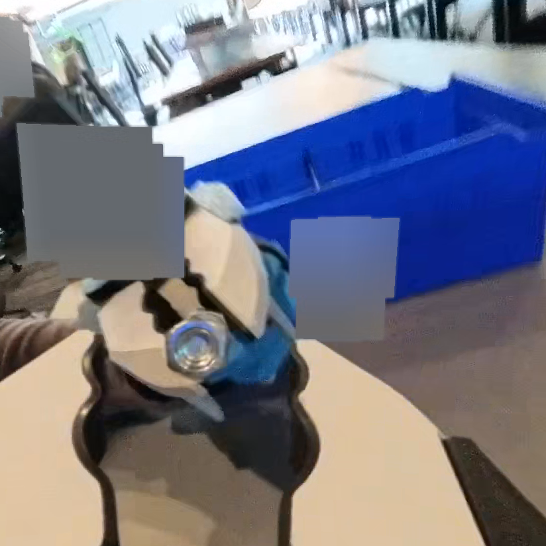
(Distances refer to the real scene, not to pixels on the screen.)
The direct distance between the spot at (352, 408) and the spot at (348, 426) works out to 0.006 m.
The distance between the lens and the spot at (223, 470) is 0.297 m.
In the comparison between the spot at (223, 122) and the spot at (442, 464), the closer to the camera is the spot at (442, 464).
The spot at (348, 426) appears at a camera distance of 0.093 m.
